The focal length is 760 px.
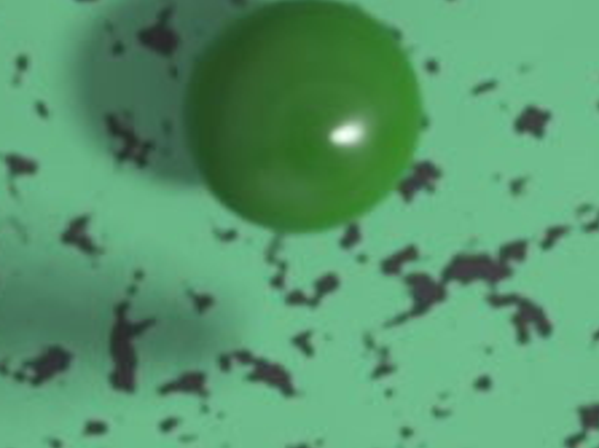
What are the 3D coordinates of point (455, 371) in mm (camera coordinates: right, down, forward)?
(33, 32, 175)

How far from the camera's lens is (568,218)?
0.554ft

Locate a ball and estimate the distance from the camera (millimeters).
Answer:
(302,114), 112 millimeters

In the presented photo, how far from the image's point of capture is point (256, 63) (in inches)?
4.46

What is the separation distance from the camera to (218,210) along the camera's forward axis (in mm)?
154

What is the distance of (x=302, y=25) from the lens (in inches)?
4.53

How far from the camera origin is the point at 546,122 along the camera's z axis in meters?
0.162

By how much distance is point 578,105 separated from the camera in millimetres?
162

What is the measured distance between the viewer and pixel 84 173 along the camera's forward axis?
0.482 ft

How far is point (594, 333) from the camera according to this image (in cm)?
17.8
